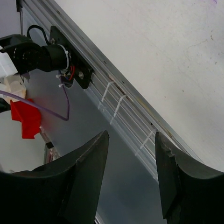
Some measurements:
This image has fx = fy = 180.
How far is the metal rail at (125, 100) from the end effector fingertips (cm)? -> 25.9 cm
